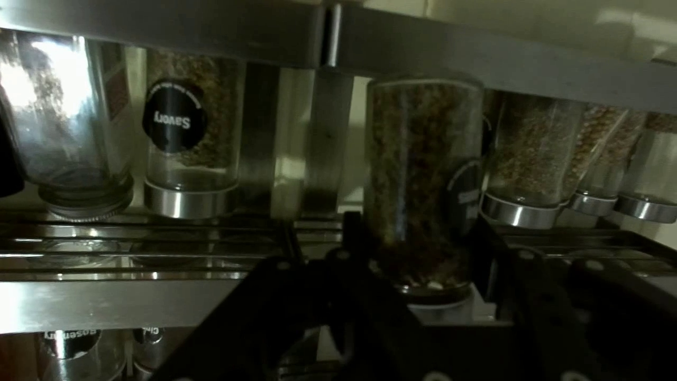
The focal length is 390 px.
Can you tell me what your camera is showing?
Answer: I see my black gripper at a metal rack of glass spice jars, with one jar of dried flakes between its fingers.
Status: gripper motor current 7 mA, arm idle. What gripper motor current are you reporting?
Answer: 7 mA
How far off is the bottom shelf @ (502, 61) from whoever took this picture (cm)?
Answer: 18.5 cm
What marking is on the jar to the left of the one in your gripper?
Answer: It has a round black label with white lettering, which appears upside down.
Where along the depth axis is the spice jar @ (418, 174), counting from the camera (cm)?
Answer: 14.0 cm
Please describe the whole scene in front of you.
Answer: A metal rack holds rows of glass jars with silvery lids, many of them filled with dried herbs or seeds and stored upside down. My black gripper reaches in from the bottom and is around a jar of brownish-green flakes near the middle. The lighting is dim, and pale tiles are visible behind the rack.
